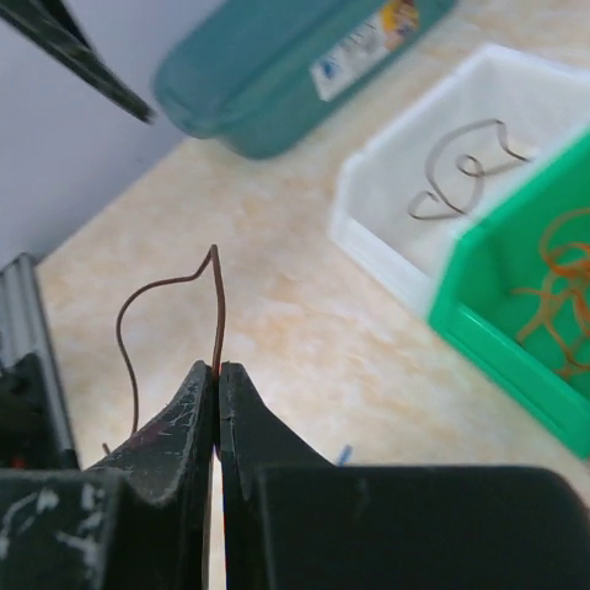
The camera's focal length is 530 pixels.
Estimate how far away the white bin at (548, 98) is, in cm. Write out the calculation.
Physical span ~ 18.4 cm
Edges: (362, 265), (550, 61)
Apparent span = sqrt((550 - 362)**2 + (265 - 61)**2) = 277 px
Depth = focal length * physical span / apparent span = 530 * 18.4 / 277 = 35.2 cm
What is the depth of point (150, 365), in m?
0.506
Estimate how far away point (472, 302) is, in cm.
33.6
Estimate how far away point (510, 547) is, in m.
0.031
